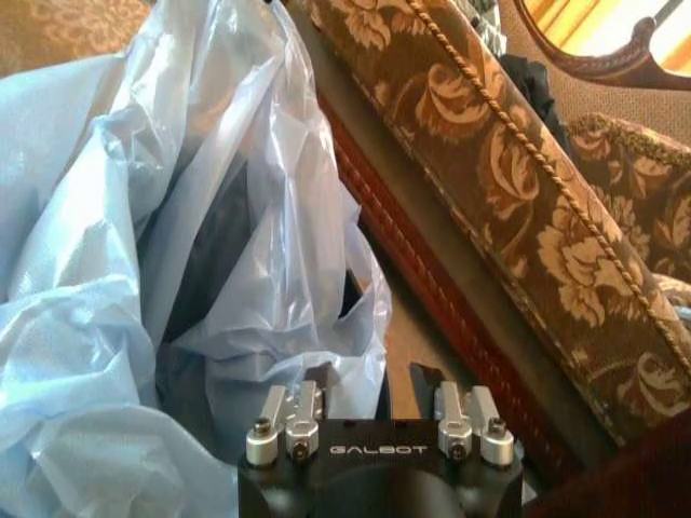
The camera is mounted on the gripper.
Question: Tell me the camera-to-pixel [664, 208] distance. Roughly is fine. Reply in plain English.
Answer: The depth is 120 cm.

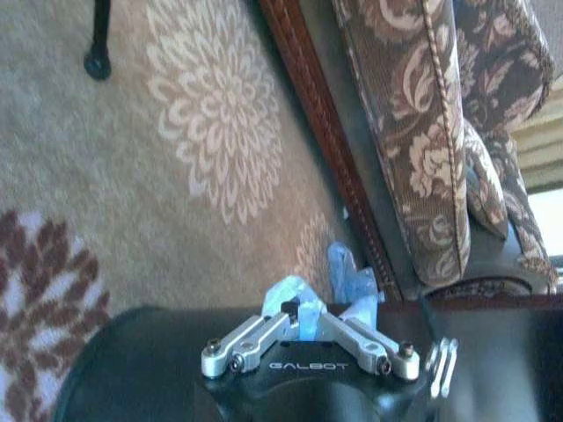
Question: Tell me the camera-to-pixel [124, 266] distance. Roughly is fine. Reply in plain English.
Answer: The depth is 43 cm.

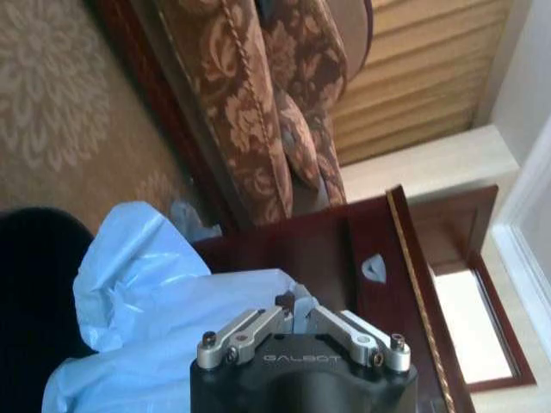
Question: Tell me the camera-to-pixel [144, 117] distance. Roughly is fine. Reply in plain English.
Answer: The depth is 103 cm.

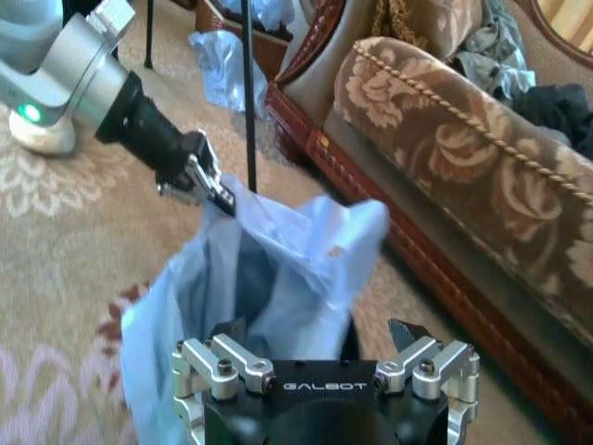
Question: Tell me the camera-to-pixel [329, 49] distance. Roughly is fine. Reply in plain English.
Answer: The depth is 98 cm.

